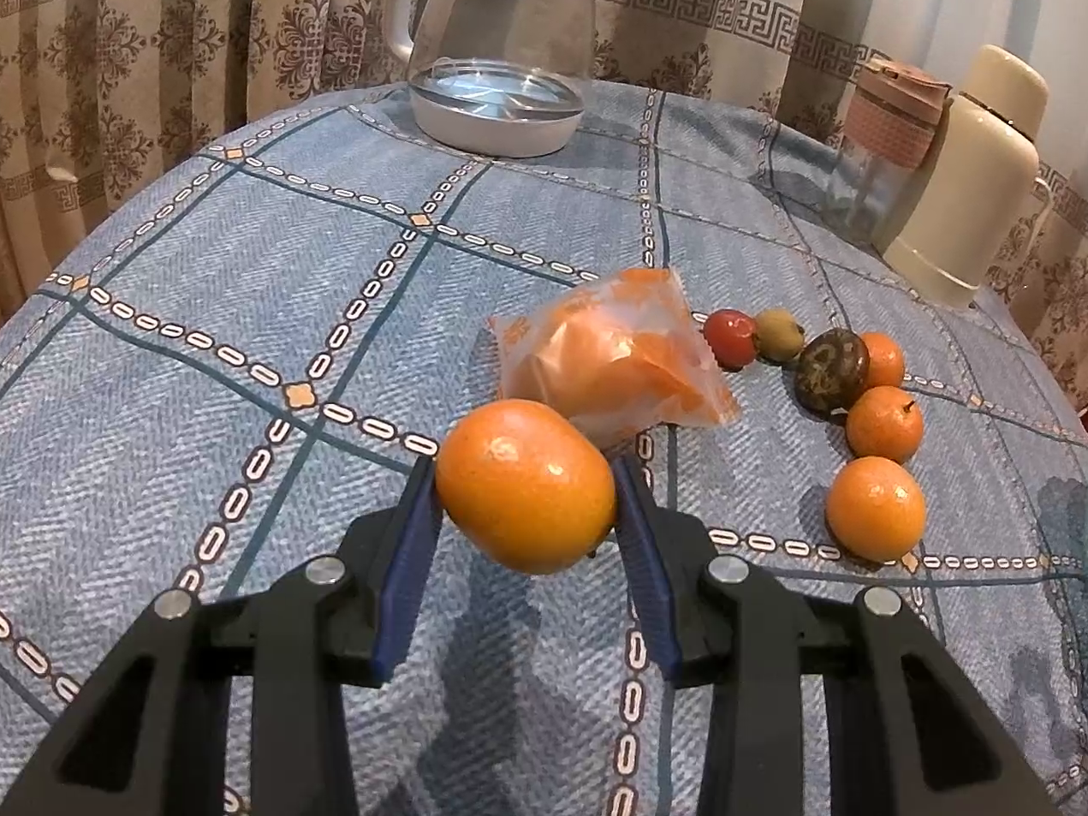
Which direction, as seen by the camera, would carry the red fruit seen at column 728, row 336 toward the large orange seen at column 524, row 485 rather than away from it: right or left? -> left
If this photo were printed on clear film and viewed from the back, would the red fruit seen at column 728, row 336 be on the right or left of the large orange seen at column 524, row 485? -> left
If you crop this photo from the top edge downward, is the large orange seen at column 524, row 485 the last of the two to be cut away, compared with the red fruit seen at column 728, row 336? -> yes
